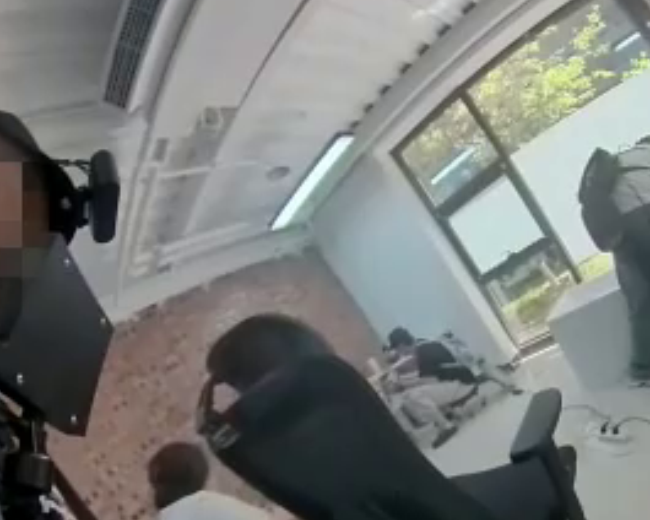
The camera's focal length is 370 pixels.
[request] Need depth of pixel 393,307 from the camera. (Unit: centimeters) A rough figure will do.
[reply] 577 centimeters
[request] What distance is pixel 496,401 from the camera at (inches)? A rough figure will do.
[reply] 148 inches
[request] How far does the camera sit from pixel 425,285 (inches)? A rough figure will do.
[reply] 208 inches
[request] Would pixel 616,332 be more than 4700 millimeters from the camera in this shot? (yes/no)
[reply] no
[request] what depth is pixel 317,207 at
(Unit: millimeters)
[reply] 6250 millimeters
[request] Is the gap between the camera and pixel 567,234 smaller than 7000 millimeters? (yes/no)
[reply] yes
